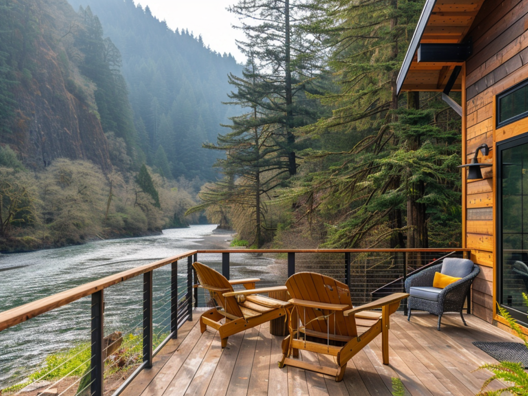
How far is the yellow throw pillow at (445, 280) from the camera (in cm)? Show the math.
Edges: (434, 273), (460, 279)
Real size: about 29.6 cm
Size in pixels = sqrt((460 - 434)^2 + (279 - 273)^2) = 27 px
Focal length: about 390 px
Distance from the camera = focal length * real size / size in pixels = 390 * 29.6 / 27 = 427.6 cm
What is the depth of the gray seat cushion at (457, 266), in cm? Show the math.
Edges: (442, 265), (472, 270)
Real size: about 34.8 cm
Size in pixels = sqrt((472 - 442)^2 + (270 - 265)^2) = 30 px
Distance from the camera = focal length * real size / size in pixels = 390 * 34.8 / 30 = 452.4 cm
